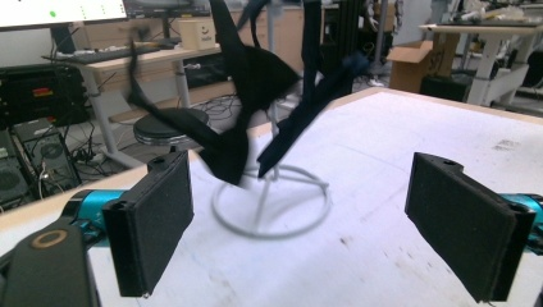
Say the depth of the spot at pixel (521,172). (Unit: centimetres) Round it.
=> 36 centimetres
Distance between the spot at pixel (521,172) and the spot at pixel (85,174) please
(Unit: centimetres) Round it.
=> 179 centimetres
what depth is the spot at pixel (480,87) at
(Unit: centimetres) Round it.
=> 180 centimetres
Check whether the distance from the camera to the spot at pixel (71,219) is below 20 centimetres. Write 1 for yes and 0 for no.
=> 1
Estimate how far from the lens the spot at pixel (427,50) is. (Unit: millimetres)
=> 2078 millimetres
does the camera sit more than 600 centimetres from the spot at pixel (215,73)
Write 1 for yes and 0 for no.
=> 0
